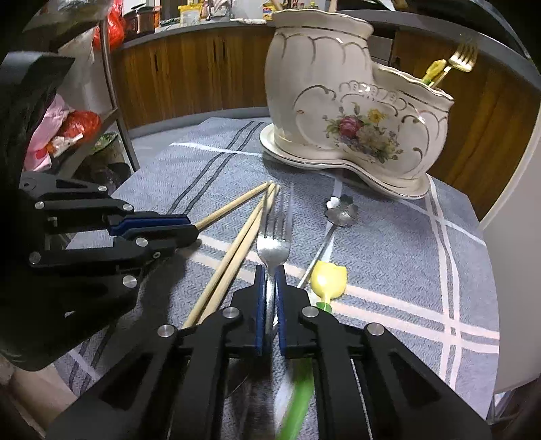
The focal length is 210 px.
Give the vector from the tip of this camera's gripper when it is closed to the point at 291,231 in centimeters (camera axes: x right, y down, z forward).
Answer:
(1.7, -3.0, 2.6)

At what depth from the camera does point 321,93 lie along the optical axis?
0.414 ft

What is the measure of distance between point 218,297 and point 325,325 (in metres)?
0.071

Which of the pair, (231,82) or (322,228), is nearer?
(322,228)

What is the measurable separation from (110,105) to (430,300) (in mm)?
1052

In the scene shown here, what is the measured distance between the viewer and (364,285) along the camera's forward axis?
0.417 ft

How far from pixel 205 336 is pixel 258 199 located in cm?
12.9

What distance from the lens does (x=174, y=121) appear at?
132.1 cm

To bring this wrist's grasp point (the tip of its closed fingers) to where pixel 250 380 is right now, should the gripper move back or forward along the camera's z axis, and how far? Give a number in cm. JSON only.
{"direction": "back", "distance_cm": 4.1}

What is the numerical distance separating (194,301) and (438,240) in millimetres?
215

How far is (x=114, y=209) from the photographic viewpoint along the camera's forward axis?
0.344ft

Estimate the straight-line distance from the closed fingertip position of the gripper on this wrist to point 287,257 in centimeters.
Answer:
2.1

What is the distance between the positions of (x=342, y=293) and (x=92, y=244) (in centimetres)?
20.6

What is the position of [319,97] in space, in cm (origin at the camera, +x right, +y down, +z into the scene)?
(3.7, -9.0, 12.9)

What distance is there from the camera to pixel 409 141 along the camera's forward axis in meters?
0.122

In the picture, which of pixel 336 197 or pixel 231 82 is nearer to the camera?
pixel 336 197

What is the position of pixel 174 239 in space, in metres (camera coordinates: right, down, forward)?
(-0.059, 0.011, 0.123)

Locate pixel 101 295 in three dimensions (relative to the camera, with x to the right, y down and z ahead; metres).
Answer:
(-0.069, 0.030, 0.062)

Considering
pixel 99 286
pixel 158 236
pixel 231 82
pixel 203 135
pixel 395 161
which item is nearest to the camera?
pixel 99 286

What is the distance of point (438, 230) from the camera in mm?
159

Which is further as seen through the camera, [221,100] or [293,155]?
[221,100]

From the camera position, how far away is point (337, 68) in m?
0.111

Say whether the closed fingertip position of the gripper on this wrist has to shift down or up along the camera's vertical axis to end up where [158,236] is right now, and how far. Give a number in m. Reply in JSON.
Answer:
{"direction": "up", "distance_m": 0.028}

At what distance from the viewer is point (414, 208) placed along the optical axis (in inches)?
6.99

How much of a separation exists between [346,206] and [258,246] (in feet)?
0.257

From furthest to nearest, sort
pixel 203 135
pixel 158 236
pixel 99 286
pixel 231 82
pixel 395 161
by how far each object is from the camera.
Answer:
pixel 231 82
pixel 203 135
pixel 395 161
pixel 158 236
pixel 99 286

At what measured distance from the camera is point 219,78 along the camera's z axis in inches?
45.51
